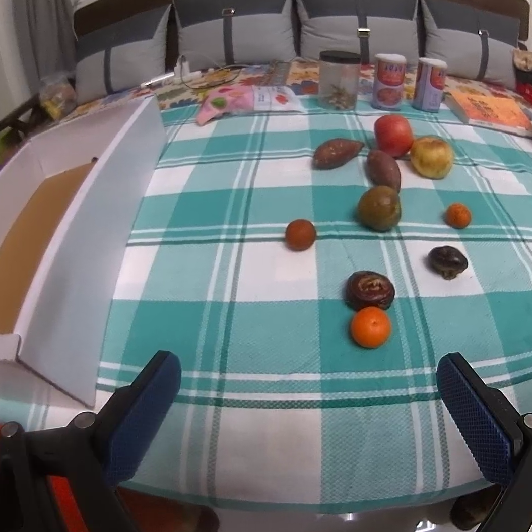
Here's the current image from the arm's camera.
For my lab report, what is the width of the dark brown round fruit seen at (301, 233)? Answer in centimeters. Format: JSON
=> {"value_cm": 3.1}
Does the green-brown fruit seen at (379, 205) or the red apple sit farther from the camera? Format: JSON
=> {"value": "red apple"}
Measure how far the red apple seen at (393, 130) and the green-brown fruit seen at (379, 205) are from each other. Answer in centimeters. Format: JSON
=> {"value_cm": 17.1}
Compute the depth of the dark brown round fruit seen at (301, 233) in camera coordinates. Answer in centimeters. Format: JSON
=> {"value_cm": 31.0}
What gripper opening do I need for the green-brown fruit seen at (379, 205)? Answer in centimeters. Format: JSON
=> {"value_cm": 4.7}
